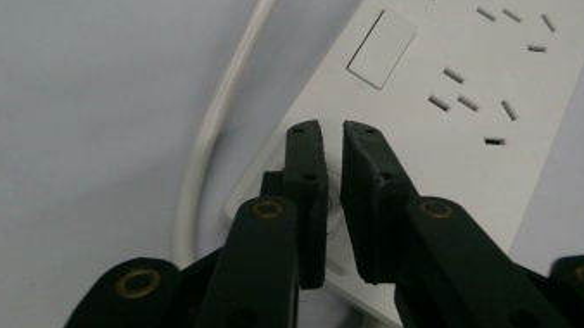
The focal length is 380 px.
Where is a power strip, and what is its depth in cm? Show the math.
Position in the image: (451, 66)
Edges: (348, 25), (543, 159)
Size in pixels = √((543 - 348)² + (159 - 25)²) = 237 px
Real size ≈ 8.3 cm
Depth = focal length × real size / size in pixels = 380 × 8.3 / 237 = 13.3 cm
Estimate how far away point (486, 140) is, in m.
0.128
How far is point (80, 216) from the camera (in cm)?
12.5
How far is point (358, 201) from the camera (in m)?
0.085
